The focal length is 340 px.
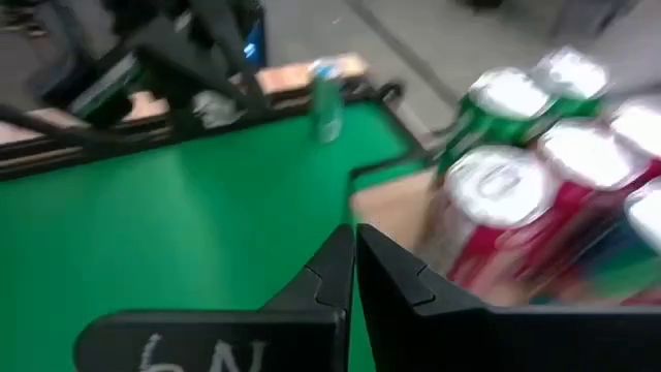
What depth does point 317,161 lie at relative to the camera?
0.57 metres

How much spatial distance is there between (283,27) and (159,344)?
2964mm

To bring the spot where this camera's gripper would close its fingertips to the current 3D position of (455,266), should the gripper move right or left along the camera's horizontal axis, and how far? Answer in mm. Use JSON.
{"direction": "right", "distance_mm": 65}

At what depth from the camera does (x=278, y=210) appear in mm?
501

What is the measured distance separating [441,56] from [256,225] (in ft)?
7.94

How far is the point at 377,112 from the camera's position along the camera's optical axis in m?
0.67

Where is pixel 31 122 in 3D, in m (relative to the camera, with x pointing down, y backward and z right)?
(-0.091, -0.496, -0.444)

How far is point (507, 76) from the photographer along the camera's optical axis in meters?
0.26

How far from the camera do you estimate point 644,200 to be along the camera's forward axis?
169 mm

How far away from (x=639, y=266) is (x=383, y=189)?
0.21m

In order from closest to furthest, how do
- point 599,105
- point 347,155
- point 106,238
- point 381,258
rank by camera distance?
point 381,258 < point 599,105 < point 106,238 < point 347,155

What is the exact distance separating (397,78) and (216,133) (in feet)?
6.19

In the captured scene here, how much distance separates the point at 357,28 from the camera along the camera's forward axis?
8.955ft

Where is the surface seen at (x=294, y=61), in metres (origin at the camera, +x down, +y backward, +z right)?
(-0.850, -2.335, -0.232)

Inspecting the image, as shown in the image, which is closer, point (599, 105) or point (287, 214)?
point (599, 105)

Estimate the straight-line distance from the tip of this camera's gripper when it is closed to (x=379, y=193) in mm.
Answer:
232

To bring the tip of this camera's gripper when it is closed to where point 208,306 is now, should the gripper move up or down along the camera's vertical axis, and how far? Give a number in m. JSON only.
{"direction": "down", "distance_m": 0.130}

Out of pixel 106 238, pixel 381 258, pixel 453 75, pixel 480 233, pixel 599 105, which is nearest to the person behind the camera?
pixel 381 258

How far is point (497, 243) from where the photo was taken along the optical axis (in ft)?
0.57

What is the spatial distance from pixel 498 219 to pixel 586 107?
15.9 centimetres

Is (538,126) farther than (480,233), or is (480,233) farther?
(538,126)

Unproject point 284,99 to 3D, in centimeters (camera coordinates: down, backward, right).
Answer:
(-16.8, -67.3, -8.7)

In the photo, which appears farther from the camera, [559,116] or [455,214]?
[559,116]

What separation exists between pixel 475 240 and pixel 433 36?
2.87m

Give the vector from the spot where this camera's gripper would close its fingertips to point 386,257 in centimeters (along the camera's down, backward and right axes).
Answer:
(-0.1, 3.0, 0.3)

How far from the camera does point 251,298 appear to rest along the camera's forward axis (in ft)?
1.35

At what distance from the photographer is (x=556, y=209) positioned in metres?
0.20
